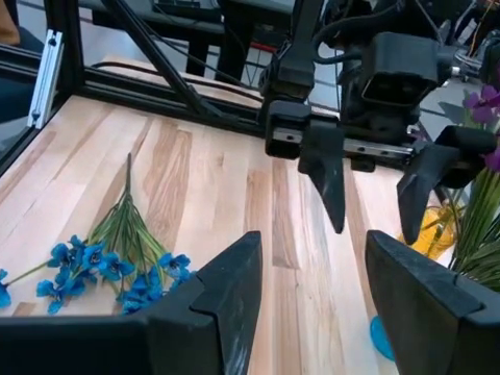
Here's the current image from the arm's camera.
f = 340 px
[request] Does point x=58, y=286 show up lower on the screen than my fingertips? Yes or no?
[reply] yes
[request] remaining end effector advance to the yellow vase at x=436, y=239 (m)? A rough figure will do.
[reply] 0.33 m
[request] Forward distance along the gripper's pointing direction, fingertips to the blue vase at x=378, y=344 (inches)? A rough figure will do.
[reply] 9 in
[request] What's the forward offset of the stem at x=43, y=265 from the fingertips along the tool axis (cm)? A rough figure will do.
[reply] 20 cm
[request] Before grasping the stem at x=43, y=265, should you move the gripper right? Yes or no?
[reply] no
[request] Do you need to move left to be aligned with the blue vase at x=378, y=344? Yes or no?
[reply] no
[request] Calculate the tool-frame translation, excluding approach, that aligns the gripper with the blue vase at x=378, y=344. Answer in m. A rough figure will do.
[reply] 0.11 m to the right; 0.27 m down
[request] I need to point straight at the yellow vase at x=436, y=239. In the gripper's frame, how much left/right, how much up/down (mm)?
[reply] 210 mm to the right; 181 mm down
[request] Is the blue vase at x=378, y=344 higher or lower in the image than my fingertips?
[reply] lower
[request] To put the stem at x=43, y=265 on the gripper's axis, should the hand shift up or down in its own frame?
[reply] down
